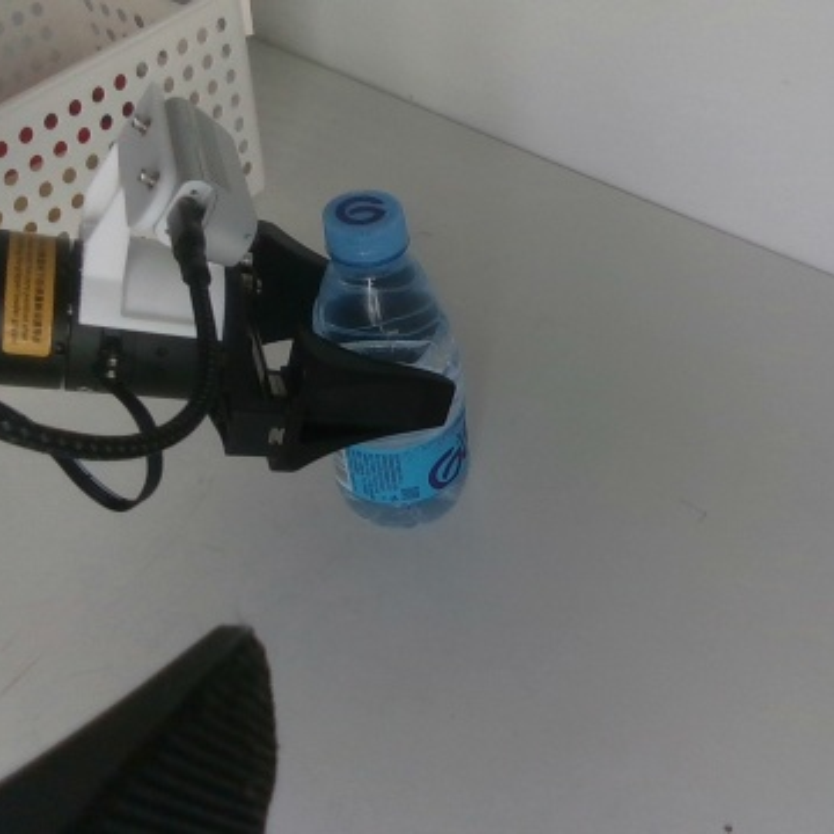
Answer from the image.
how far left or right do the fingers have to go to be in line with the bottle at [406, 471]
left: 7.0cm

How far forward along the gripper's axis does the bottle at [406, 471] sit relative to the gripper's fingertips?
34.7cm

